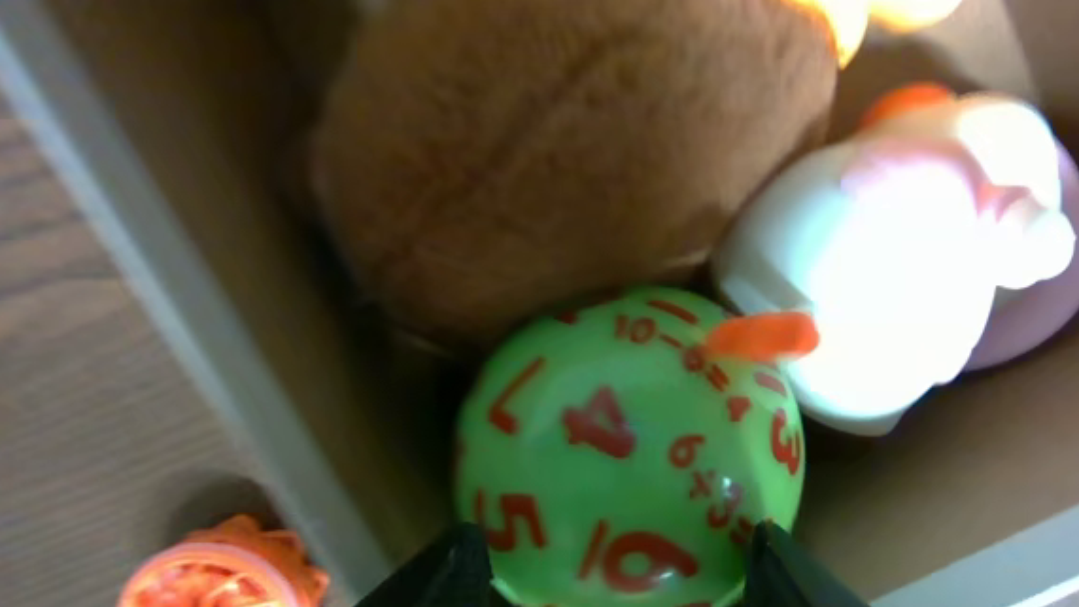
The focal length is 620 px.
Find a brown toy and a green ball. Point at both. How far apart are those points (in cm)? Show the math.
Brown toy: at (554, 137), depth ≈ 10.0 cm
Green ball: at (630, 450), depth ≈ 9.2 cm
Gap in the image plane ≈ 5.1 cm
Depth gap = 10.0 - 9.2 = 0.8 cm
Distance = √(gap in the image plane² + depth gap²) = √(5.1² + 0.8²) = 5.2 cm
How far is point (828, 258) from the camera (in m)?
0.103
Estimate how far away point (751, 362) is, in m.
0.101
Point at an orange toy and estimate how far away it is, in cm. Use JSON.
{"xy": [218, 606], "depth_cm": 17.1}
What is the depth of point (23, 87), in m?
0.076
